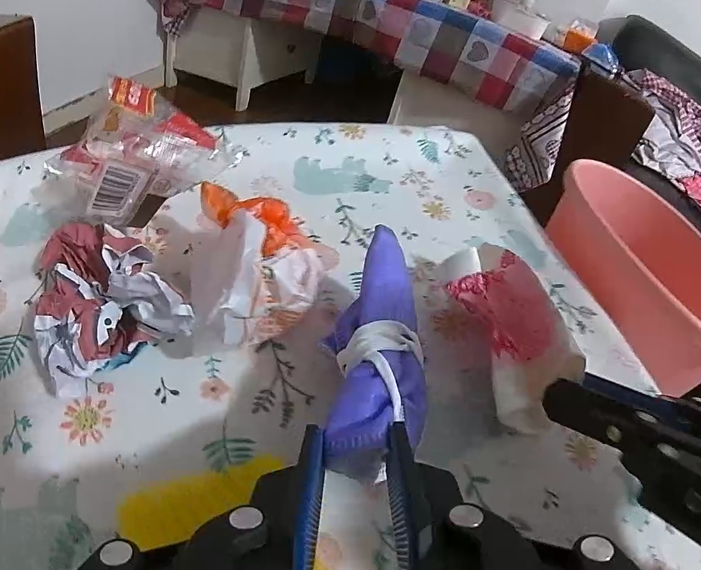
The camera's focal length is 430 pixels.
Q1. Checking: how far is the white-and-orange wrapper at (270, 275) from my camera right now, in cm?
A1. 15.7cm.

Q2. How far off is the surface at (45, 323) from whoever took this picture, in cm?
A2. 12.9cm.

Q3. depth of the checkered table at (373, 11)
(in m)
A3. 0.935m.

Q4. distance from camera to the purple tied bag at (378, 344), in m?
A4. 0.138m.

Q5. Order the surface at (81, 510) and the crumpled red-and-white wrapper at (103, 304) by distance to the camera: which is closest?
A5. The surface at (81, 510).

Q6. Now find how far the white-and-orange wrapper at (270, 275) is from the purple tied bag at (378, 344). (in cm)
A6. 4.9cm.

